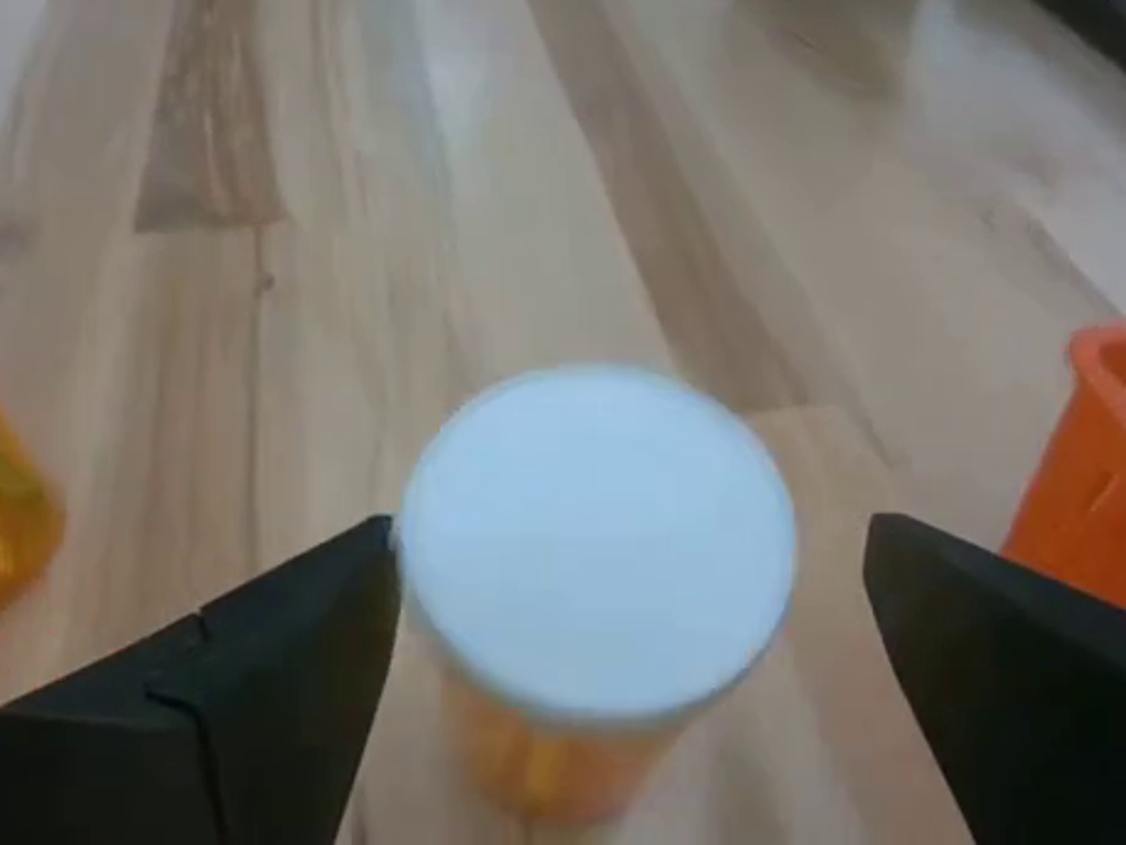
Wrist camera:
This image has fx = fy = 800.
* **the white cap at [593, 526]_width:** 4.4 centimeters
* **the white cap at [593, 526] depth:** 8.9 centimeters
